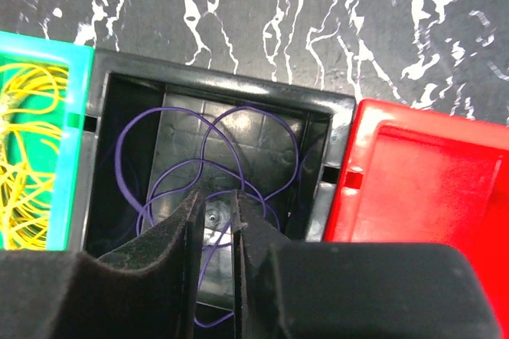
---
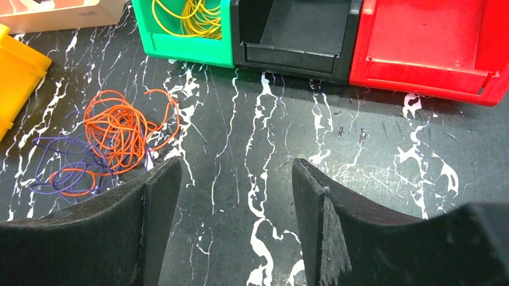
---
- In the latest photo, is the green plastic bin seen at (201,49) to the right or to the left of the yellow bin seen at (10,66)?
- Right
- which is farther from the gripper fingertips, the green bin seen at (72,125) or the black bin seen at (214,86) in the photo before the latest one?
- The green bin
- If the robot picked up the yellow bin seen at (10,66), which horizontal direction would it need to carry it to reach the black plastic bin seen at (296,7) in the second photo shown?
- Right
